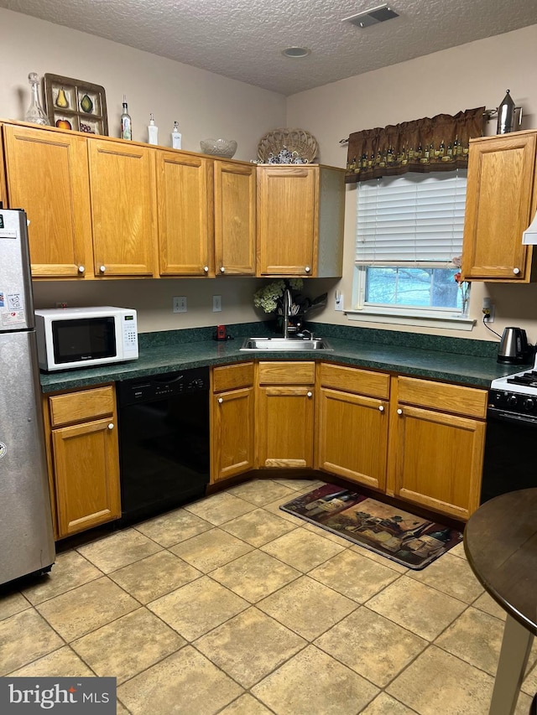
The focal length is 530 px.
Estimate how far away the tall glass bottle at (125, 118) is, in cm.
312.1
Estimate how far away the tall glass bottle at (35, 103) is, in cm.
272.9
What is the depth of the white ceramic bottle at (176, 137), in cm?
339.6
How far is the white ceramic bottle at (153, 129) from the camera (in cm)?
327.9
